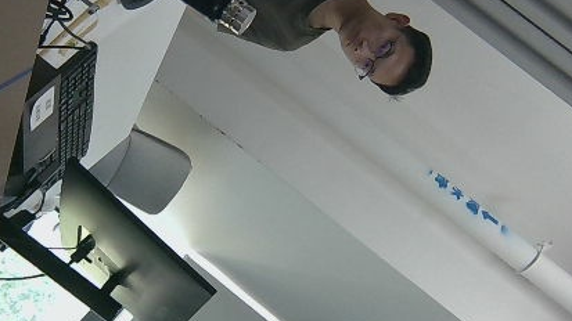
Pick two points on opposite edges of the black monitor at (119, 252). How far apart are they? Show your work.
True span ≈ 31.2 cm
Opposite edges: (61, 198), (190, 317)
Apparent span = √((190 − 61)² + (317 − 198)²) = 176 px
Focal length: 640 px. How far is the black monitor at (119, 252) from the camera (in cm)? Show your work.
Depth = focal length × true span / apparent span = 640 × 31.2 / 176 = 113.5 cm
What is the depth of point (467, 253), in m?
2.551
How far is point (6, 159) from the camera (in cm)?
89.5
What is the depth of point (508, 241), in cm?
248.1
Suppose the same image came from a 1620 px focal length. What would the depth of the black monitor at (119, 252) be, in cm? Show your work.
Depth = focal length × true span / apparent span = 1620 × 31.2 / 176 = 287.2 cm
